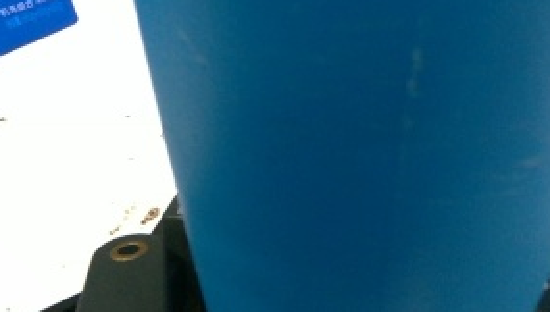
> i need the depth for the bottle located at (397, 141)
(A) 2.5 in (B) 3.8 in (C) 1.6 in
C
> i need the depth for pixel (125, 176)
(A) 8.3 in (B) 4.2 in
A
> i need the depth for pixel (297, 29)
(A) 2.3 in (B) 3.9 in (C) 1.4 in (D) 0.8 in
C
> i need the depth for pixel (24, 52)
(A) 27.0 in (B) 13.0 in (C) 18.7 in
B
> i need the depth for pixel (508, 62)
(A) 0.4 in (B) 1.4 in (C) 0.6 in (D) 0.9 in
B
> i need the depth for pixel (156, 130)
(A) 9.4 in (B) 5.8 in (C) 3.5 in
A
